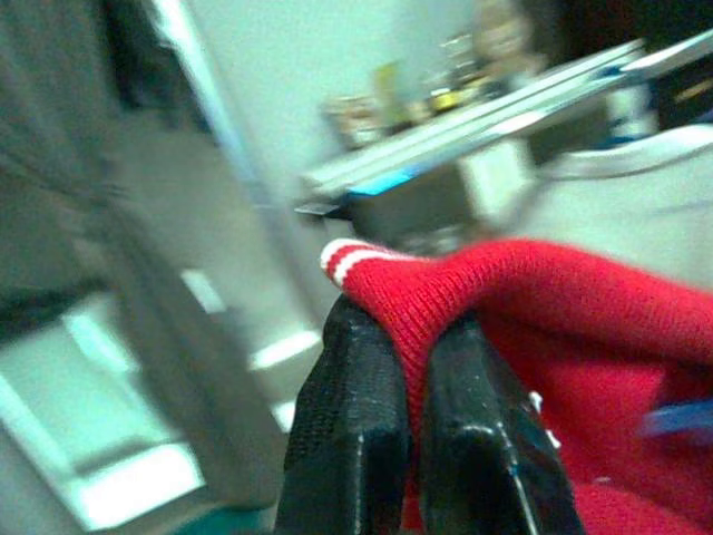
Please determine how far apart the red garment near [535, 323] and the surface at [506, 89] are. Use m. 0.938 m
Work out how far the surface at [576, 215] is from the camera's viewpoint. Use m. 0.527 m
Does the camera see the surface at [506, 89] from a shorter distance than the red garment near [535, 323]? no
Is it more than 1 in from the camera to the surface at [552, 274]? yes
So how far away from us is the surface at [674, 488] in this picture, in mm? 87 mm
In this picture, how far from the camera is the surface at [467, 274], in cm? 7.0 cm
